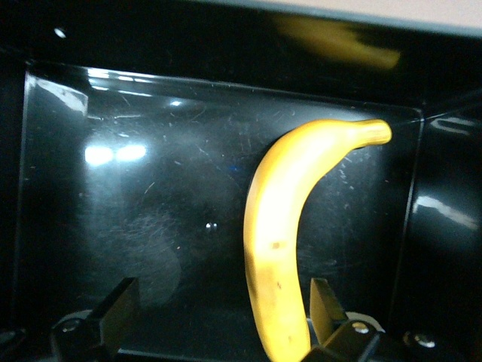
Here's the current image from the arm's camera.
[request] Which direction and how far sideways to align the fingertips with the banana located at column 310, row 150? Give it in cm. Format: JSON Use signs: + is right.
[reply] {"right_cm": 5.3}
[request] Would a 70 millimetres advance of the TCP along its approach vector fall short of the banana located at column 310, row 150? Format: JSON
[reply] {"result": false}
